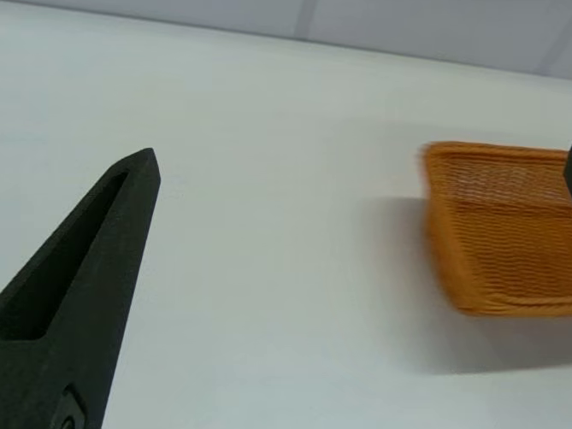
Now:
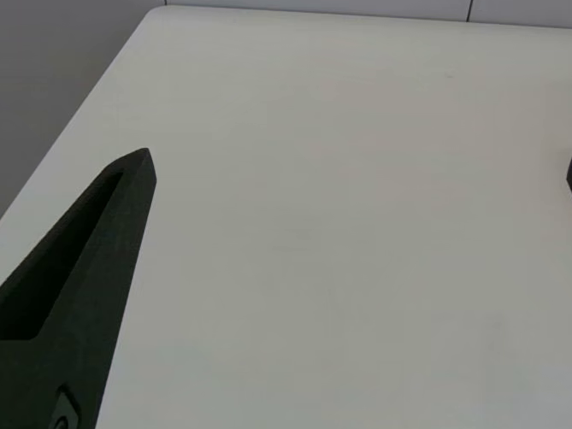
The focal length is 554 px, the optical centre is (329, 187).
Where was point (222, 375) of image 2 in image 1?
out of view
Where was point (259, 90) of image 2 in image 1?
[85, 127]
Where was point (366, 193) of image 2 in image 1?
[184, 254]
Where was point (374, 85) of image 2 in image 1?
[203, 122]
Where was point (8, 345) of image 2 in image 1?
on the gripper
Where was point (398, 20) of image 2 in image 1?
[233, 34]
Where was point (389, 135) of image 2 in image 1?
[211, 185]
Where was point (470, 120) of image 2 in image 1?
[286, 167]
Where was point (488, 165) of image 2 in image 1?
[295, 219]
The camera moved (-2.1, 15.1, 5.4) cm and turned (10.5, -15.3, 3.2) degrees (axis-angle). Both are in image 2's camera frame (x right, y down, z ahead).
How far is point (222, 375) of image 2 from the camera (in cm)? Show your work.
Same point in image 1: out of view, so can't triangulate
Estimated depth ≈ 31.1 cm
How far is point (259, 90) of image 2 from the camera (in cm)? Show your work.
Same point in image 1: (85, 127)
Lens distortion: small
With the camera's turn undone = (85, 127) rotated by (-10.5, 15.3, -3.2) degrees = (247, 239)
Parallax in y = 239 - 90 = 149 px
Pixels from centre = 239 - 187 = 52 px
Depth = (focal length · move down - pixels from centre · move ahead) / parallax = (554 · 15.1 - 52 · 5.4) / 149 = (8365.4 - 280.8) / 149 = 8084.6 / 149 = 54.3 cm
